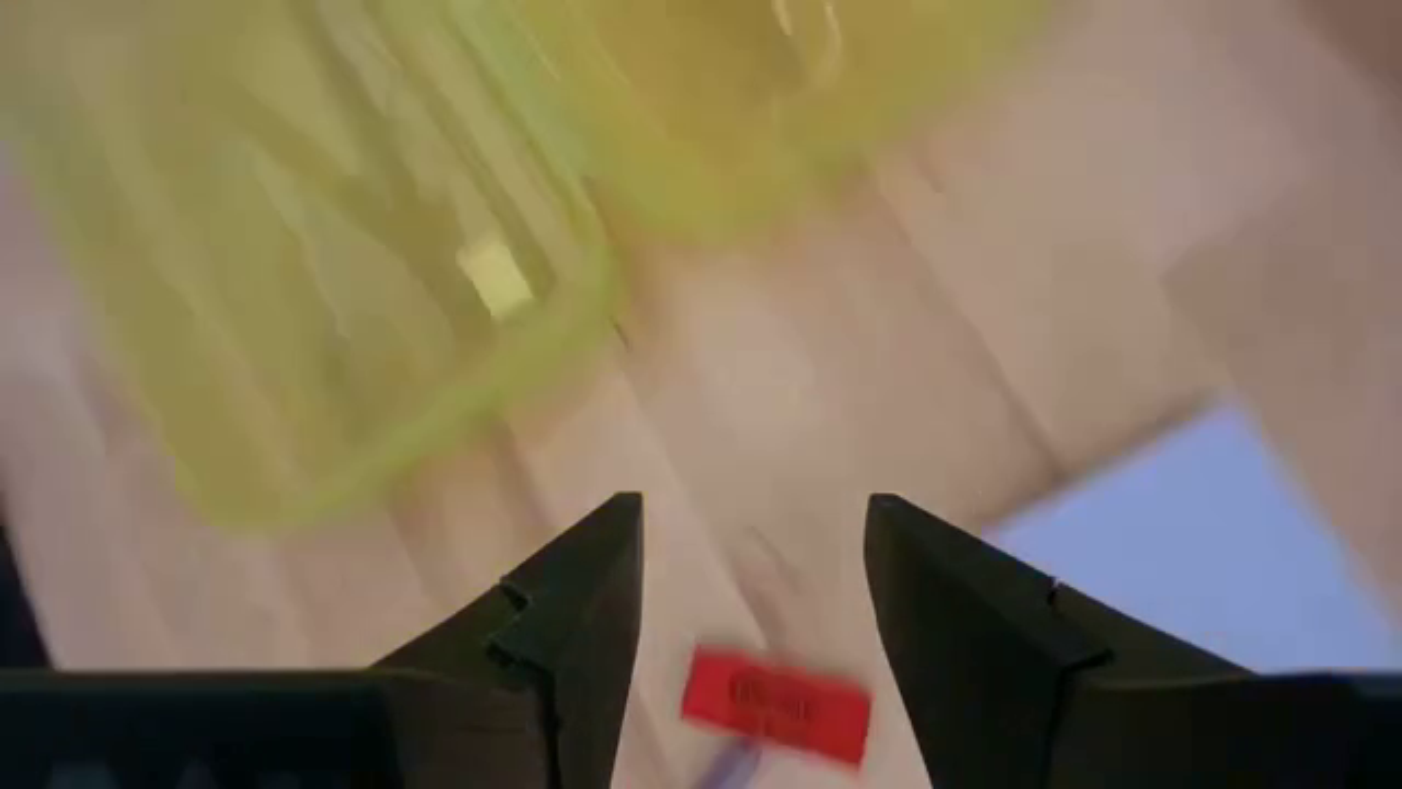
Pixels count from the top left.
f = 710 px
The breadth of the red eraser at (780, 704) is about 2.0 centimeters.
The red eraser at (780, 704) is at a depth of 19.4 centimeters.
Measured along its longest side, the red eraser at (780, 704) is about 5.0 centimeters.
